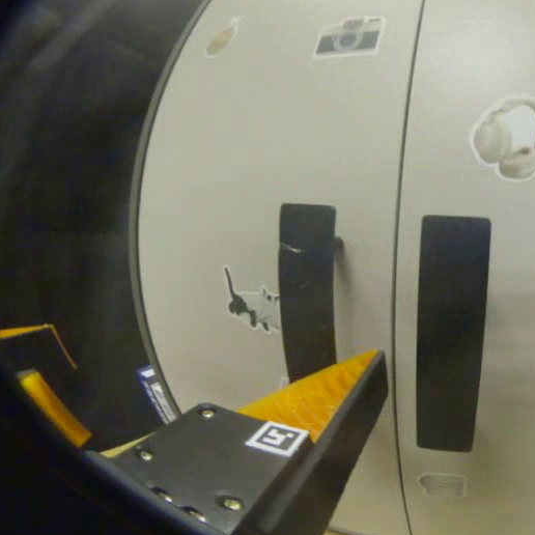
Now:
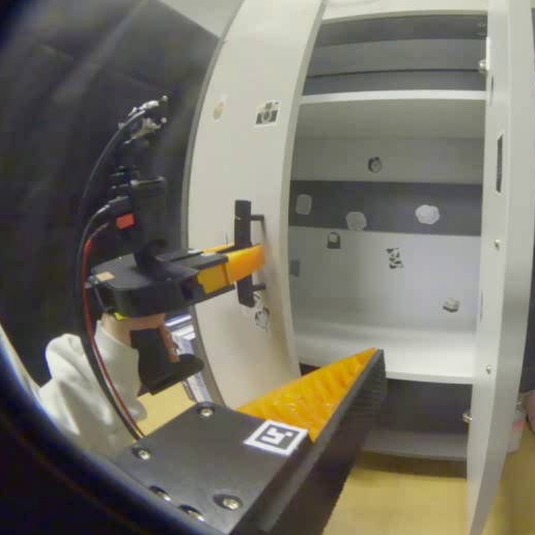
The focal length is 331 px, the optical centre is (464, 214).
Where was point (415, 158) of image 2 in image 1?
hidden
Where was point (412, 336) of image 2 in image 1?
hidden
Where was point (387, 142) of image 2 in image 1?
hidden
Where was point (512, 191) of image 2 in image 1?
moved
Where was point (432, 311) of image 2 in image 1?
out of view
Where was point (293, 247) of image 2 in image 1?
hidden
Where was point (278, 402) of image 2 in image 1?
on the gripper
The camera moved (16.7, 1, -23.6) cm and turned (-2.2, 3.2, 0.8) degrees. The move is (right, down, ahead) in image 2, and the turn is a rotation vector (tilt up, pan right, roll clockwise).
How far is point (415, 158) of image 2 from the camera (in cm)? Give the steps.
Same point in image 1: hidden, so can't triangulate
Depth ≈ 72.5 cm
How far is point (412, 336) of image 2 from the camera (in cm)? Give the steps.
Same point in image 1: hidden, so can't triangulate
Depth ≈ 58.8 cm
